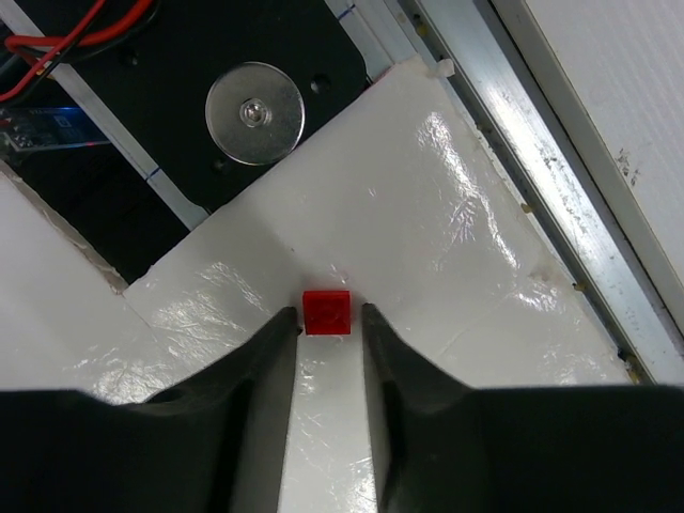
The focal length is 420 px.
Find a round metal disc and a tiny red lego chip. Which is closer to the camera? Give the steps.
Round metal disc: pixel (254, 104), depth ≈ 12.8 cm
Tiny red lego chip: pixel (326, 309), depth ≈ 14.9 cm
Compare the depths: 12.8 < 14.9
Answer: round metal disc
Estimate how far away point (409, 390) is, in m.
0.075
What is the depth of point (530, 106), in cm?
15.6
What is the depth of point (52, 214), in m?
0.145
